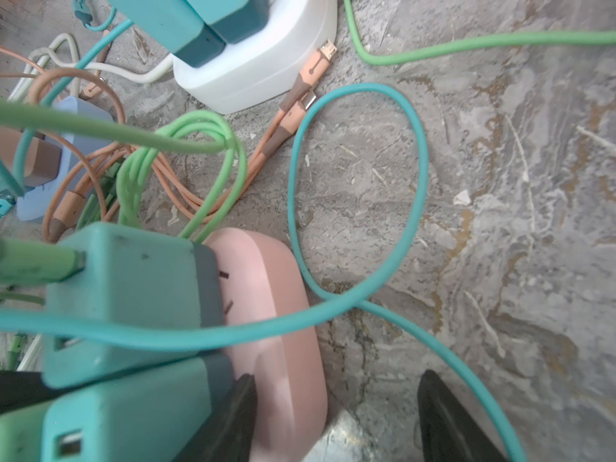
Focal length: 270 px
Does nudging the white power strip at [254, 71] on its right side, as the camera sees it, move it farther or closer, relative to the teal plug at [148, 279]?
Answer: Closer
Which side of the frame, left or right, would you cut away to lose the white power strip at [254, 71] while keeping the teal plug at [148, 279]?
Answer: Right
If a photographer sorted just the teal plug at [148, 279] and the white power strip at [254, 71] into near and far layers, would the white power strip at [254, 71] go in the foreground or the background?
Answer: The background
